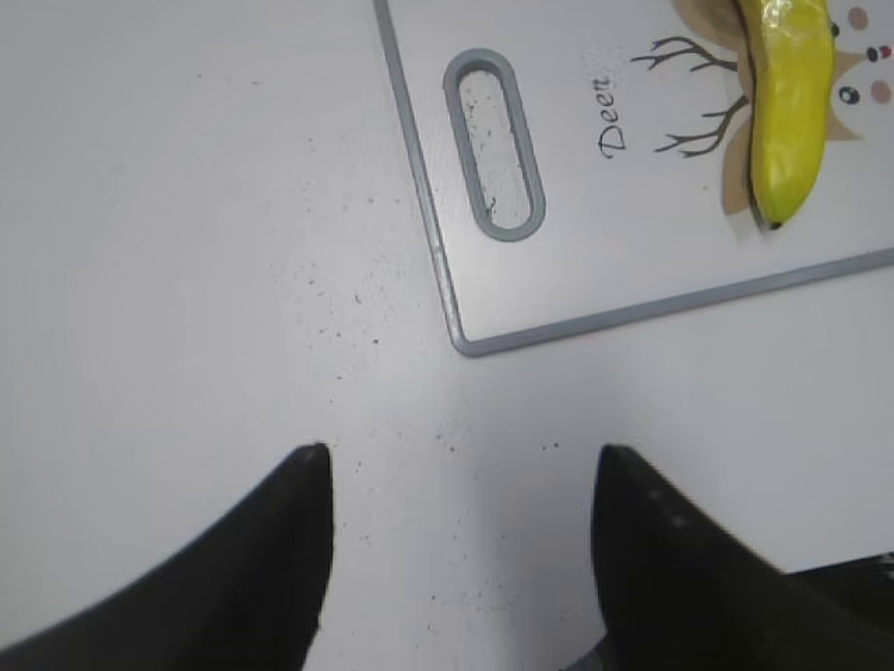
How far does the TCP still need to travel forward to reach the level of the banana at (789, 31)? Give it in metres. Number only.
0.273

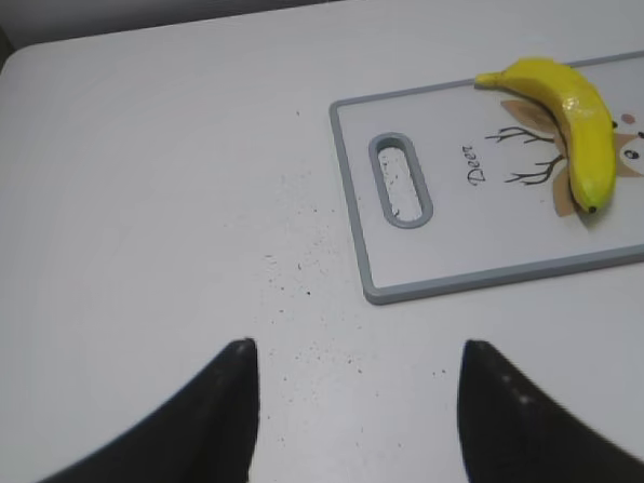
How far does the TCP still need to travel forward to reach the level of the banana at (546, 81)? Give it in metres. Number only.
0.382

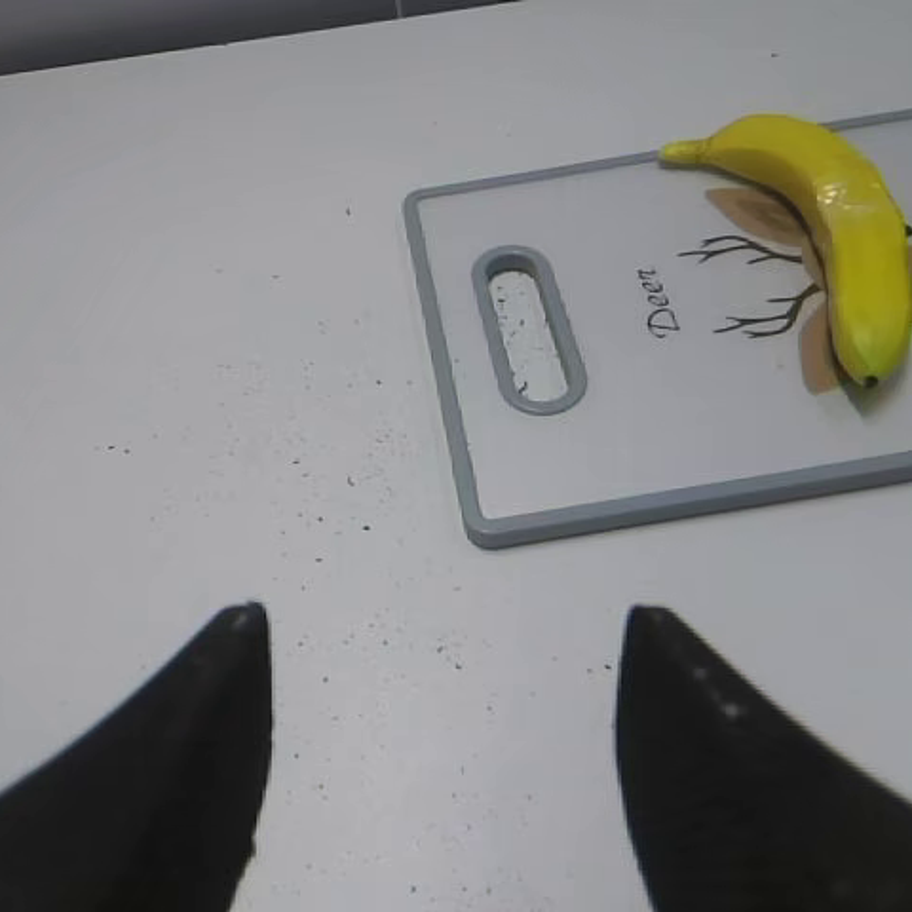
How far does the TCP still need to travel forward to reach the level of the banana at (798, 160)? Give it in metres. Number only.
0.372

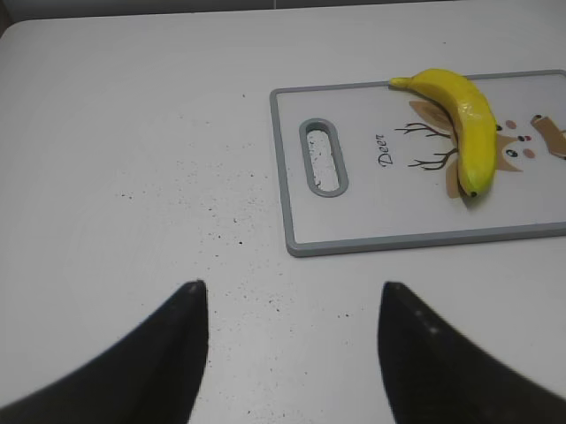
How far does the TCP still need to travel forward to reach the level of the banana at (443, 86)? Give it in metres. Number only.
0.384

